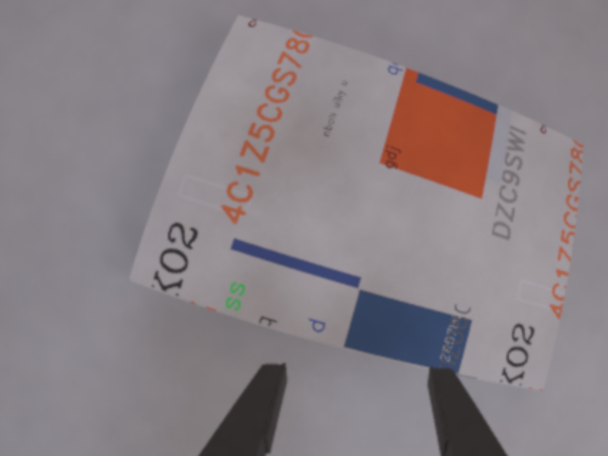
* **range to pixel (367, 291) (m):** 0.206
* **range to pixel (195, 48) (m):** 0.241
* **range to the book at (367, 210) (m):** 0.212
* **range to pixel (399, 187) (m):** 0.215
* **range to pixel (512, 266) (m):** 0.212
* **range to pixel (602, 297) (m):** 0.232
